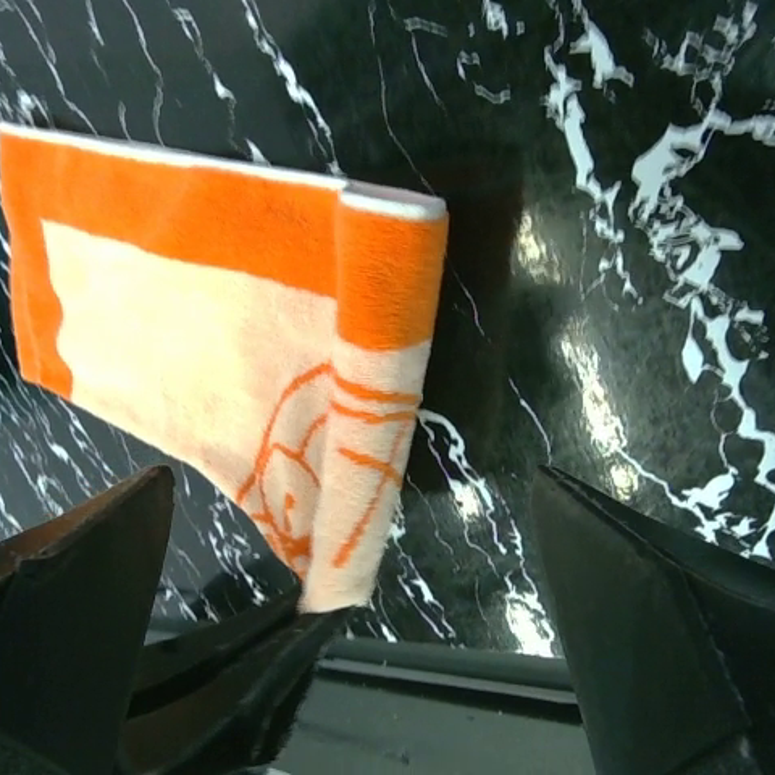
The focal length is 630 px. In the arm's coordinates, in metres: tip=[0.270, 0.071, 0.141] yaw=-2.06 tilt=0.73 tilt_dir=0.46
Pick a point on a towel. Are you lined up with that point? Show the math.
Towel: at (238, 310)
Spot straight below the gripper: (551, 317)
Error right in the image ≈ -0.149 m
Error up in the image ≈ -0.020 m
Image right, in the arm's axes = (cos(yaw), sin(yaw)) = (cos(-2.06), sin(-2.06)) = (-0.470, -0.883)
Image up, in the arm's axes = (-sin(yaw), cos(yaw)) = (0.883, -0.470)
Move = error right × image right + error up × image up = -0.149 × (-0.470, -0.883) + (-0.020) × (0.883, -0.470) = (0.052, 0.141) m
Target = tip + move = (0.270, 0.071) + (0.052, 0.141) = (0.322, 0.212) m
Length of the move = √(0.052² + 0.141²) = 0.150 m
Lined up (within 0.02 m)? 0.150 ≥ 0.02, so no
